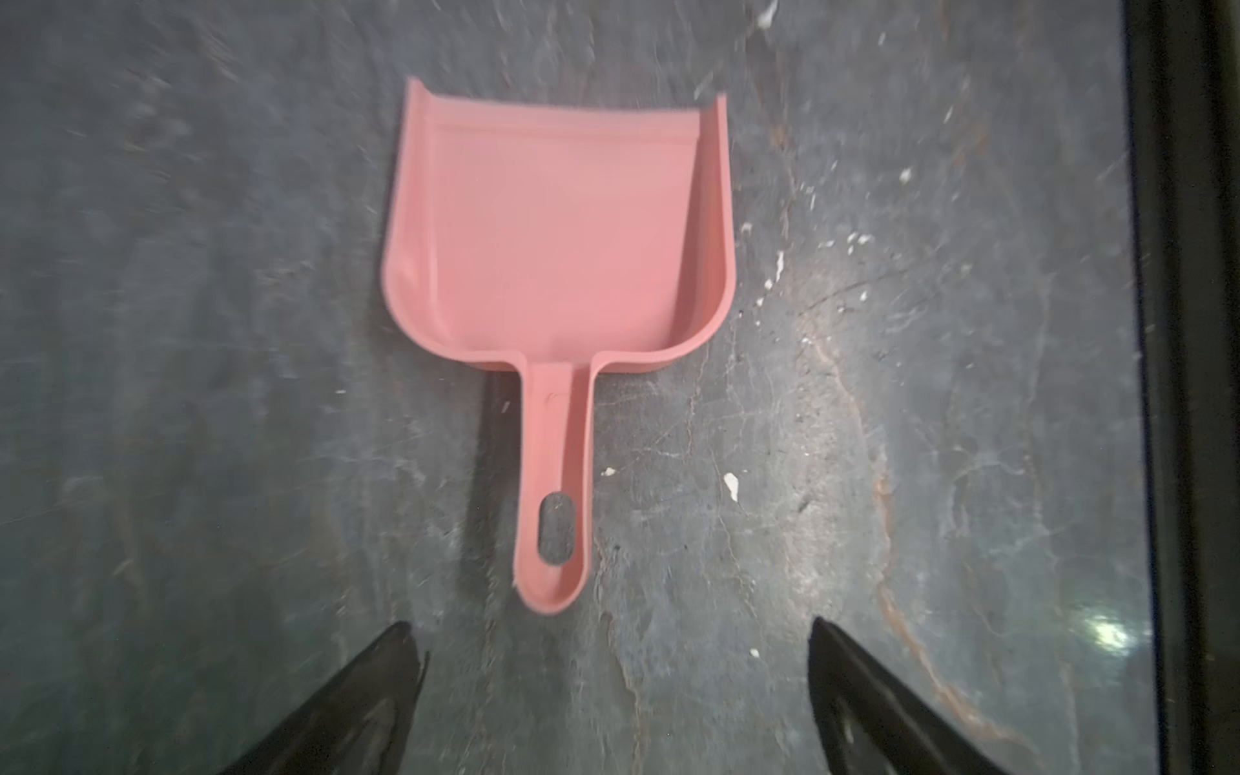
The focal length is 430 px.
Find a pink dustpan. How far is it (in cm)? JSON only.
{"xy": [562, 259], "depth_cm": 19.9}
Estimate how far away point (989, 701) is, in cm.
18.3
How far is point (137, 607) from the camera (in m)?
0.176
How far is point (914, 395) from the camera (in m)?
0.198
